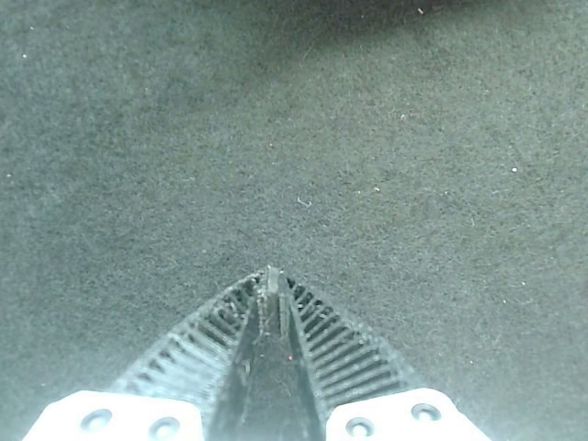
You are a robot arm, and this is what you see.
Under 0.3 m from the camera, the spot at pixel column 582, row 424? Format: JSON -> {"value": true}
